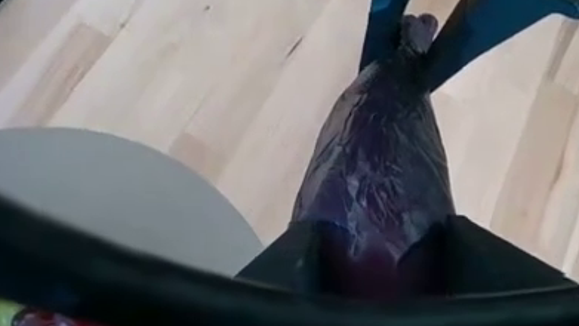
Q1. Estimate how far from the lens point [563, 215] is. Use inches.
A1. 17.6 in.

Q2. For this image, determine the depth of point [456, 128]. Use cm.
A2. 45.7 cm.

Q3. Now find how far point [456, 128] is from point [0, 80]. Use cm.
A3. 40.2 cm.

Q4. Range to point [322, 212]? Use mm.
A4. 99 mm.

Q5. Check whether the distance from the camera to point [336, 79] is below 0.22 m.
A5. No.

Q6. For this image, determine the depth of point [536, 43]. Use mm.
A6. 502 mm.

